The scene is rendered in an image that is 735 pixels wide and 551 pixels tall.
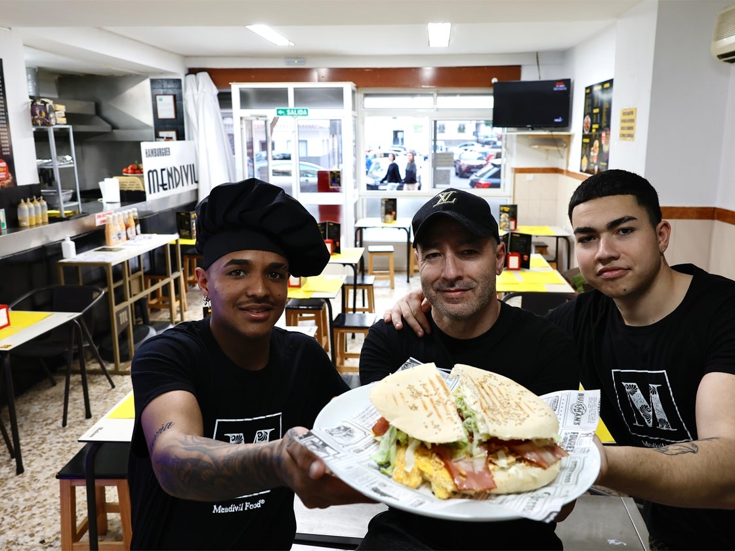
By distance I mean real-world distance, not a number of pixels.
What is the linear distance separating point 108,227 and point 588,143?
18.3ft

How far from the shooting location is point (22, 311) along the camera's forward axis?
14.7 feet

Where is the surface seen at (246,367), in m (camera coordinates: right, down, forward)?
(-0.32, 0.25, 1.56)

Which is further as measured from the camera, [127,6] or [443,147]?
[443,147]

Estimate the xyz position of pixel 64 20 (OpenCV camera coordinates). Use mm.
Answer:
(-2438, -2059, 4753)

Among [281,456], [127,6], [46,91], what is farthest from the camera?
[46,91]

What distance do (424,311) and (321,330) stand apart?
11.0ft

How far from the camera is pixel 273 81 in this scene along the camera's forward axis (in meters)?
9.08

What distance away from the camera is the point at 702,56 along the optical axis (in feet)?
14.2

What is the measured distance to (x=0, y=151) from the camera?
5050 mm

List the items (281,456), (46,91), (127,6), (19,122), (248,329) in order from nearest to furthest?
(281,456)
(248,329)
(127,6)
(19,122)
(46,91)

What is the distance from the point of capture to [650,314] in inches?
67.8

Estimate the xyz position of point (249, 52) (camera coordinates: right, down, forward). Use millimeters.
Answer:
(-1720, -3247, 8531)

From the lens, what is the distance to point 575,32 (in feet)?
22.9

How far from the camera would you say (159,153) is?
293 inches

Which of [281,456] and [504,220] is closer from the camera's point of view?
[281,456]

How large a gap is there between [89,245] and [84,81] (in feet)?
13.0

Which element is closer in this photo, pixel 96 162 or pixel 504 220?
pixel 504 220

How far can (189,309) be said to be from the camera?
7.44 metres

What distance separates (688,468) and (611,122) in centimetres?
488

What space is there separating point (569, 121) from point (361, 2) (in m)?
5.00

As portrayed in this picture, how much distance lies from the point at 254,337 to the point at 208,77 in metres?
8.35

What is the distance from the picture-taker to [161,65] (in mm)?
8206
